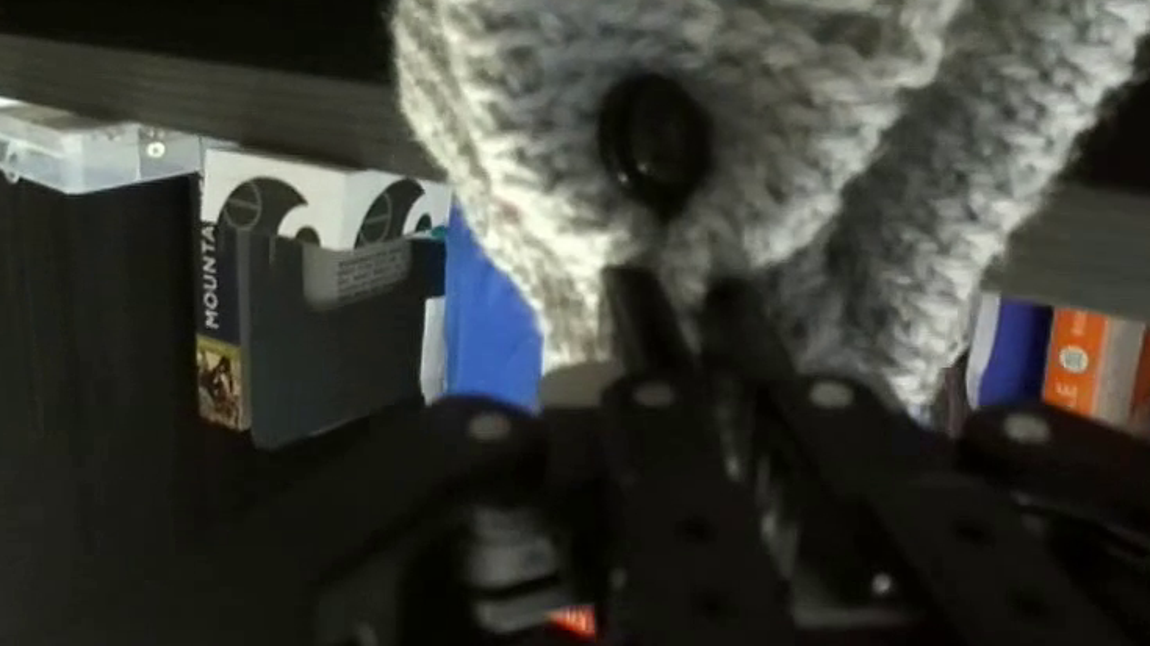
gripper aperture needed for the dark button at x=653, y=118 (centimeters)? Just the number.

1.7

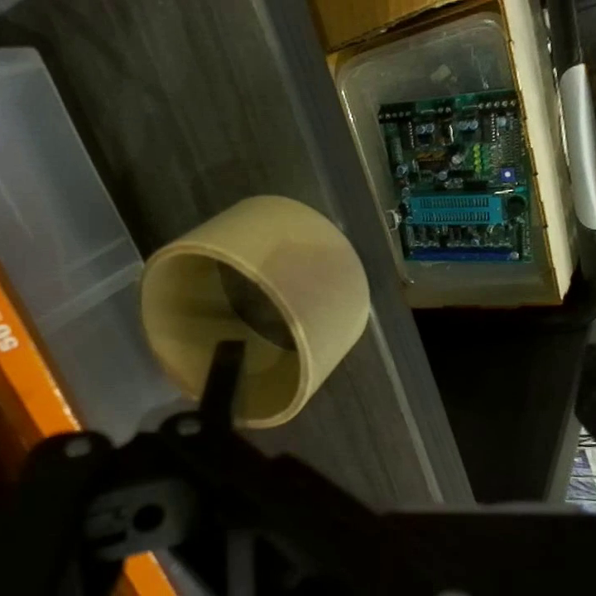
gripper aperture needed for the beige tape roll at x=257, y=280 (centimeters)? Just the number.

5.9

